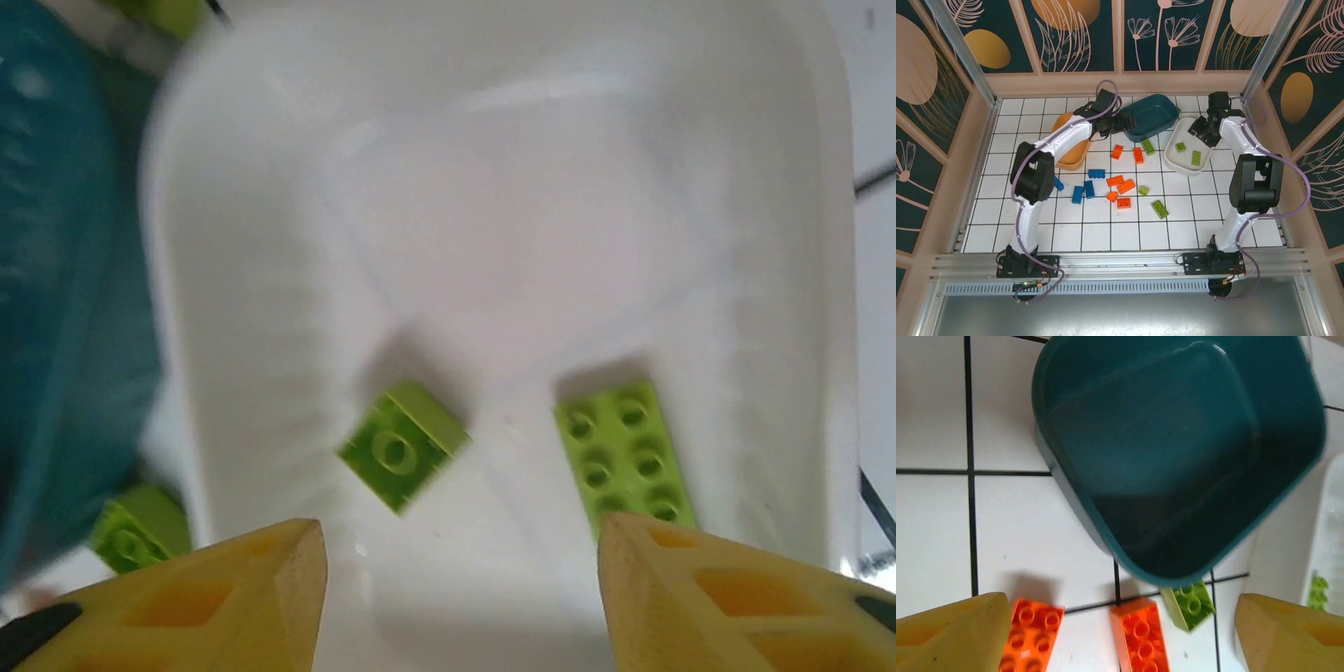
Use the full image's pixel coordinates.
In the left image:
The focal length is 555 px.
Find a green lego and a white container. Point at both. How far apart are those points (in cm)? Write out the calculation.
Green lego: pixel (140, 530), depth ~ 23.2 cm
White container: pixel (280, 212), depth ~ 20.7 cm
Gap in the image plane ~ 14.5 cm
Depth gap = 23.2 - 20.7 = 2.5 cm
Total distance = sqrt(gap in the image plane**2 + depth gap**2) = sqrt(14.5**2 + 2.5**2) = 14.7 cm
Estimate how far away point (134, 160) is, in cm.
16.4
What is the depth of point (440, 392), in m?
0.202
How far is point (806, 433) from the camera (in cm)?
16.5
